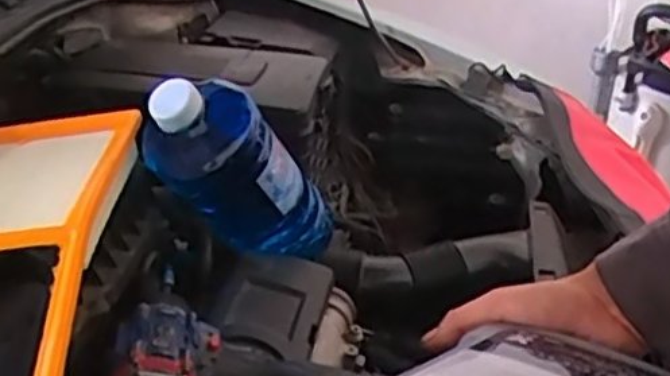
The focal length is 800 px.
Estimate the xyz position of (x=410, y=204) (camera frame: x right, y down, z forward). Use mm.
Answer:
(119, 25, 1266)

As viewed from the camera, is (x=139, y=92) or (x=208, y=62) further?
(x=208, y=62)

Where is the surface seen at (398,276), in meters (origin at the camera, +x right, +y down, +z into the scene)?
(0.068, 0.096, 0.869)

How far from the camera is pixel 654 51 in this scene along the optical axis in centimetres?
183.9

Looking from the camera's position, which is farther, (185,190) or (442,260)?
(442,260)

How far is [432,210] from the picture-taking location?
127.6 centimetres

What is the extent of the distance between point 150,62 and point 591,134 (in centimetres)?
60.5

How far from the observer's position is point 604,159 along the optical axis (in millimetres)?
1105

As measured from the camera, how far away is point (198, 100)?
2.106ft

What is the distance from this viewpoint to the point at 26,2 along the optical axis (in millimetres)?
932

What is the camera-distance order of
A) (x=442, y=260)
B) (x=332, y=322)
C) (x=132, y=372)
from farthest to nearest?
1. (x=442, y=260)
2. (x=332, y=322)
3. (x=132, y=372)

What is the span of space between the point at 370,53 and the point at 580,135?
0.348m

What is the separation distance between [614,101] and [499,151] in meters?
0.984

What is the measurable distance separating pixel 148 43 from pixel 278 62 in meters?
0.197

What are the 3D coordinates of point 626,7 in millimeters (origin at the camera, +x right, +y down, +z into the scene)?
(743, -461, 2027)

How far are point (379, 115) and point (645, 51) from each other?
0.882 metres

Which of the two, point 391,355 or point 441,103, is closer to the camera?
point 391,355

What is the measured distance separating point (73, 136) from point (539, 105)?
2.189 ft

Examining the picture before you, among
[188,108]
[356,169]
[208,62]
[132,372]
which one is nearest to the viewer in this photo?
[132,372]

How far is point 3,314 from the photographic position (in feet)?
1.671

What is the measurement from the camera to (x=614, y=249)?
54.3cm

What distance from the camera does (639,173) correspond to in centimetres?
109.3

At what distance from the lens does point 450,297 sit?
2.861ft
